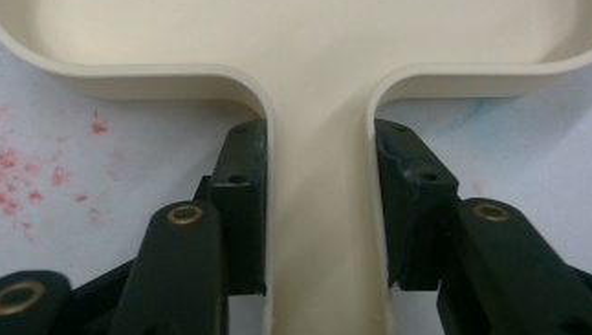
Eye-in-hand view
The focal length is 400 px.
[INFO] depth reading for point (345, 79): 10.8 cm
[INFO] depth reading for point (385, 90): 9.3 cm
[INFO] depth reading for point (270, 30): 11.2 cm
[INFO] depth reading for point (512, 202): 11.5 cm
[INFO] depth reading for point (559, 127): 12.0 cm
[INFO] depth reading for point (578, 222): 11.4 cm
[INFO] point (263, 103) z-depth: 9.1 cm
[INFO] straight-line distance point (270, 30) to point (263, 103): 3.1 cm
